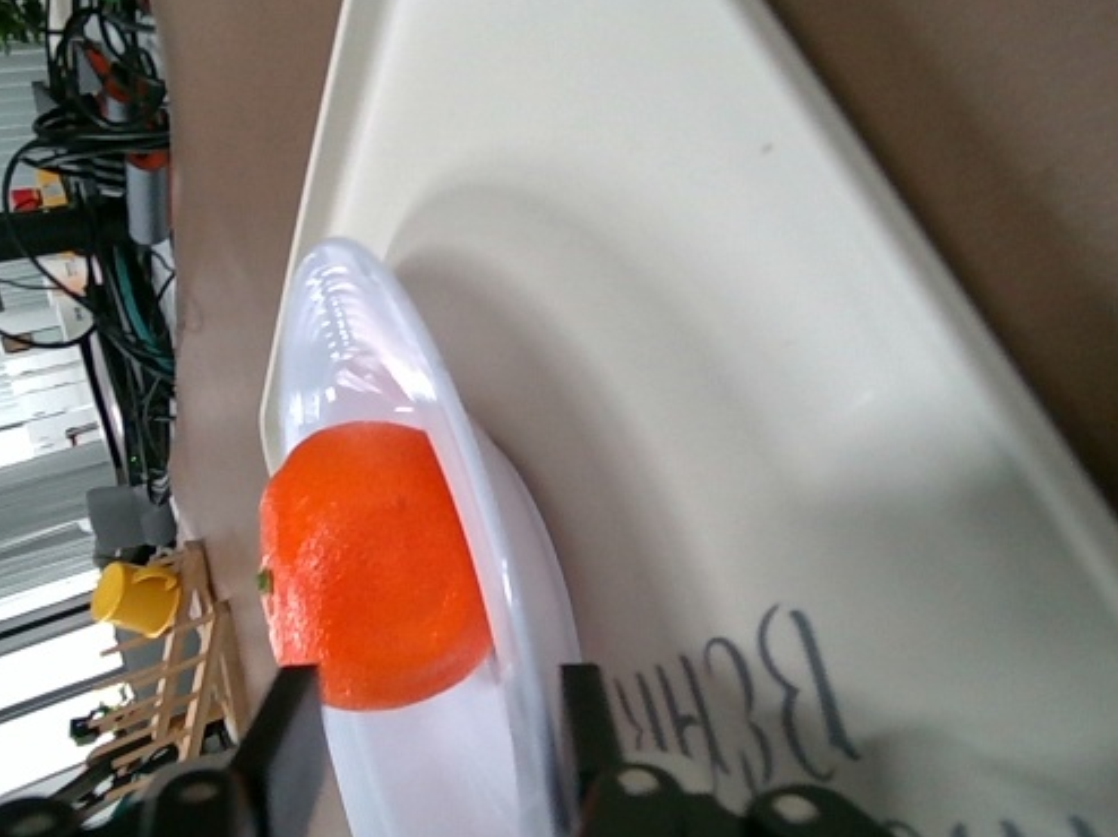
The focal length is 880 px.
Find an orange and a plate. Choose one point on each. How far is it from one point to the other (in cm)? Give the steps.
Orange: at (367, 575), depth ≈ 19.9 cm
Plate: at (449, 779), depth ≈ 25.7 cm
Offset in the image plane ≈ 7.4 cm
Depth offset = 25.7 − 19.9 = 5.8 cm
Distance = √(offset in the image plane² + depth offset²) = √(7.4² + 5.8²) = 9.4 cm
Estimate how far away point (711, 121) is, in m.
0.140
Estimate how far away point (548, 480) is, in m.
0.218
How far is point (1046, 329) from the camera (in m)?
0.104
